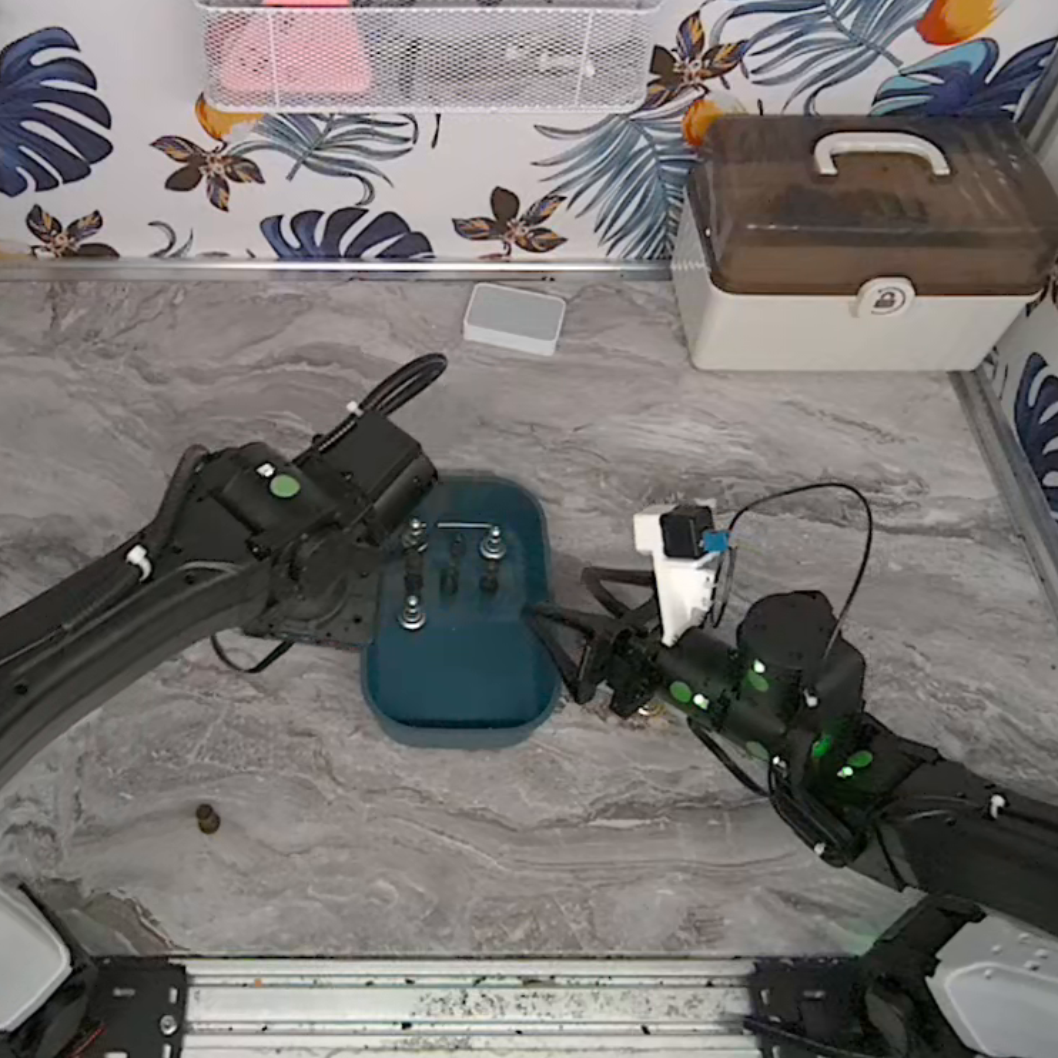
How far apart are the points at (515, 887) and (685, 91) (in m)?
0.770
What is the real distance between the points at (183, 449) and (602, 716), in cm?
47.9
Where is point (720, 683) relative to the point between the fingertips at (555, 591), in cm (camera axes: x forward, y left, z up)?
-10.7, -9.4, -4.2
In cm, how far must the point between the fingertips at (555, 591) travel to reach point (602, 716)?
16.7
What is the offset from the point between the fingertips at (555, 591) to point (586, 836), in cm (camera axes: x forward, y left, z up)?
3.3, -3.0, -20.2
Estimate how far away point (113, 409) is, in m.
1.114
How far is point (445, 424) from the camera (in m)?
1.102
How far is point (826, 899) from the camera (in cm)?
81.6
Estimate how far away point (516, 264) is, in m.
1.283
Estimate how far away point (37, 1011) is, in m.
0.639
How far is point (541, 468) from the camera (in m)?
1.070
